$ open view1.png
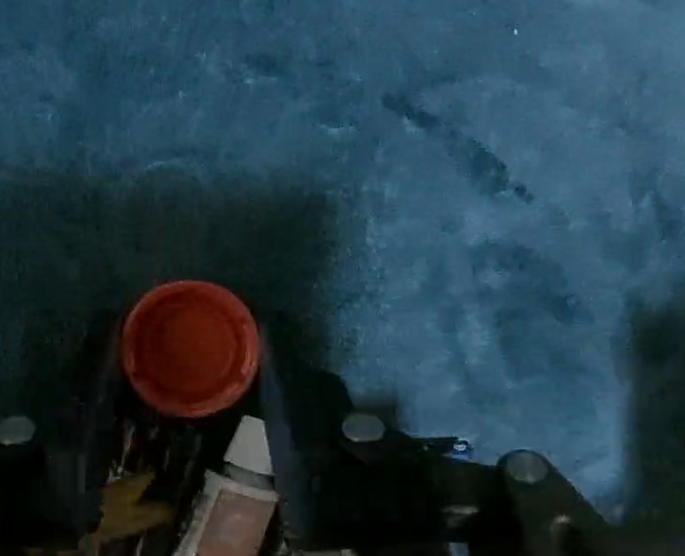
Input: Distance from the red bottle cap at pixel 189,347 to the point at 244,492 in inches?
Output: Somewhere around 1.4in.
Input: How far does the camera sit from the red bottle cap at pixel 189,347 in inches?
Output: The camera is 4.5in from the red bottle cap at pixel 189,347.
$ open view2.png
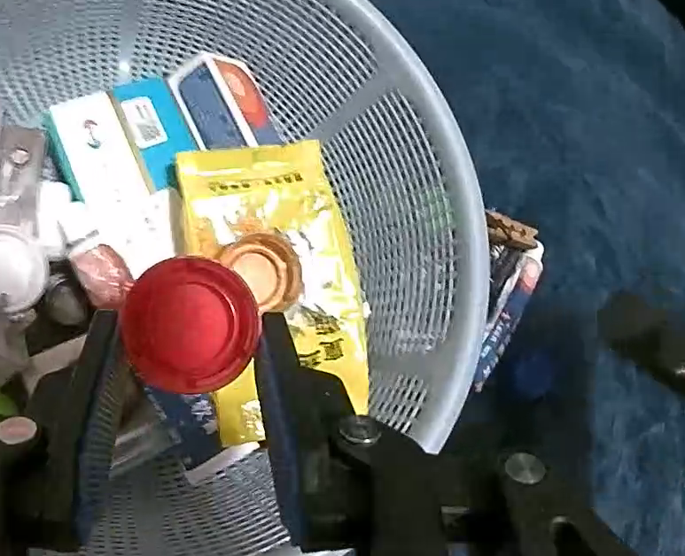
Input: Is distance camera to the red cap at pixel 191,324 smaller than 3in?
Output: no
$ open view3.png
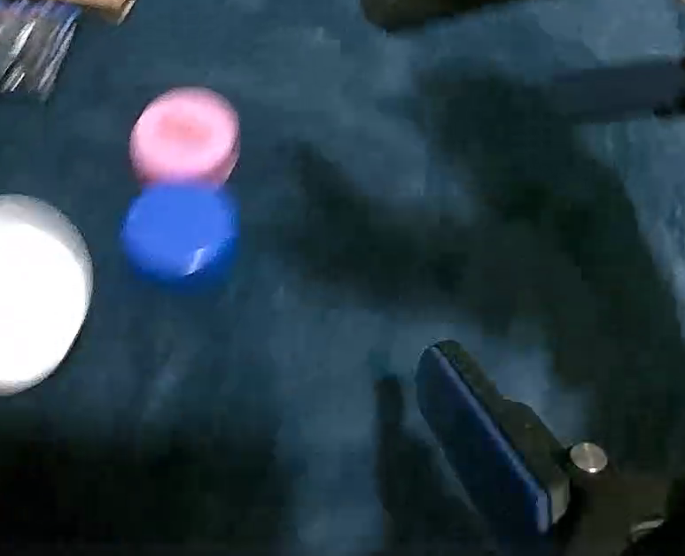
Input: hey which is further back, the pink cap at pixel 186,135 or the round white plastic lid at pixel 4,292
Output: The pink cap is the farther one.
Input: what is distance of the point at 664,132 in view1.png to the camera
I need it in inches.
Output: I'd say 7.1in.
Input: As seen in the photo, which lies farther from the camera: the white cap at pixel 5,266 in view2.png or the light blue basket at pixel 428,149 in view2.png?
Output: The light blue basket is deeper.
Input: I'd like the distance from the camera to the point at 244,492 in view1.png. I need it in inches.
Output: Roughly 4.5in from the viewpoint.
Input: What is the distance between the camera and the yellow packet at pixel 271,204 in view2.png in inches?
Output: About 7.8in from the camera.
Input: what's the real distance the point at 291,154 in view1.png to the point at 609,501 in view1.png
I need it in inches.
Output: About 6.0in, straight-line.
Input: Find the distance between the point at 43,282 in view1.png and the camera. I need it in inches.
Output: It's about 4.3in away.
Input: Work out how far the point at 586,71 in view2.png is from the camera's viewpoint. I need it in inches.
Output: About 16.5in from the camera.
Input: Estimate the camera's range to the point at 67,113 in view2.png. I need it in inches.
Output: I'd say 7.4in.
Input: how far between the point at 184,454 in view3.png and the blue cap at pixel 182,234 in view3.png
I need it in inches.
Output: Around 2.1in.
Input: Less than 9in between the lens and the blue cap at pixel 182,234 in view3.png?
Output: yes
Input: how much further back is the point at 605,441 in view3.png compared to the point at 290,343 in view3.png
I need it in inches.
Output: The point at 605,441 in view3.png sits 1.0in further back.
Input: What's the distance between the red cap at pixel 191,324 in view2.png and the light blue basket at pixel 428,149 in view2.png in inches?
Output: Roughly 5.7in in a straight line.
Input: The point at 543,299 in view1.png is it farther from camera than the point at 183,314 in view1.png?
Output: yes
